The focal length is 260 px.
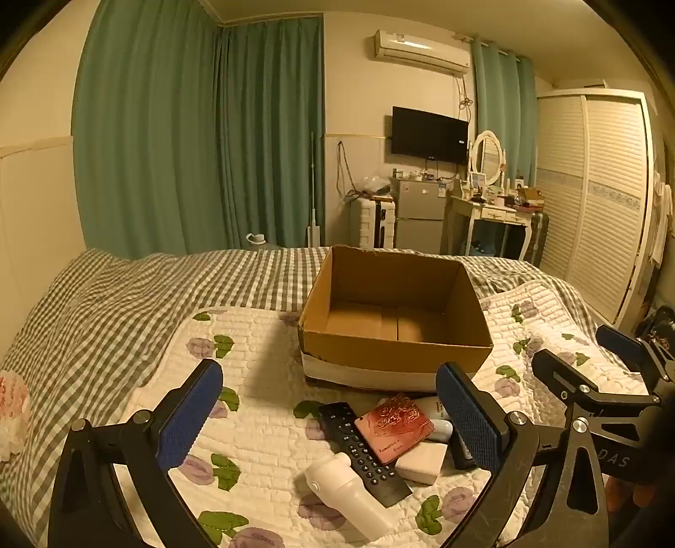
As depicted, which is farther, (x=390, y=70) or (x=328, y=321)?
(x=390, y=70)

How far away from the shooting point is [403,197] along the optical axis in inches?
69.63

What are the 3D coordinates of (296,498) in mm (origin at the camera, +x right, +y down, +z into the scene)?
(-30, 201, 187)

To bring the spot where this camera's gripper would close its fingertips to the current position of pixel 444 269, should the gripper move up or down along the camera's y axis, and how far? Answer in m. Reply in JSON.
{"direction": "up", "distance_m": 0.066}

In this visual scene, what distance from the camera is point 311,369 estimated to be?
29.8 cm

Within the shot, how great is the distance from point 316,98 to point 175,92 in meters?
1.168

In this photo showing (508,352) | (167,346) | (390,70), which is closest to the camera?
(167,346)

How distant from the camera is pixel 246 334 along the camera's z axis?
1.240 ft

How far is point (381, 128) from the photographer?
6.095 feet

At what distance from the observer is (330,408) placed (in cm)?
29.1

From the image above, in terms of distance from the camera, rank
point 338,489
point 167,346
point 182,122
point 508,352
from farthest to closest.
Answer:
point 182,122
point 508,352
point 167,346
point 338,489

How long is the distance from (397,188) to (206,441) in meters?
1.910

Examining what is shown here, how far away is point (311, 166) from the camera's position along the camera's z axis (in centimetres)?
207.5

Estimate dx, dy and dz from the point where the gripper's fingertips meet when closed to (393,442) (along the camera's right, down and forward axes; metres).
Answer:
(0.070, 0.127, 0.103)

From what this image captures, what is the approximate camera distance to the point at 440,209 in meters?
1.833

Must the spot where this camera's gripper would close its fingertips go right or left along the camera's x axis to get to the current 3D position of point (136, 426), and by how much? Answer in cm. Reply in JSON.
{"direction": "left", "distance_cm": 5.9}

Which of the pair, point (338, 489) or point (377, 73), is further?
point (377, 73)

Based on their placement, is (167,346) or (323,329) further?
(323,329)

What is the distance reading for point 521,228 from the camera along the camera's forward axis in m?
1.875

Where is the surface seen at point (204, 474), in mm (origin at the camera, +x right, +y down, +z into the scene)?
(-117, 177, 180)

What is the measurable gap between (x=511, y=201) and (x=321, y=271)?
91.40 inches

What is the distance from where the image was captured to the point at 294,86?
1.713 meters

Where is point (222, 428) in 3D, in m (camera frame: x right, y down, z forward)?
(-0.115, 0.153, 0.238)

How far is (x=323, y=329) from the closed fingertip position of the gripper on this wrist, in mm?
268

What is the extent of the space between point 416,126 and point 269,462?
2340 millimetres

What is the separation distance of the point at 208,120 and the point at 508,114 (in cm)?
274.6

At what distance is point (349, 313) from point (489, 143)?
2.409 metres
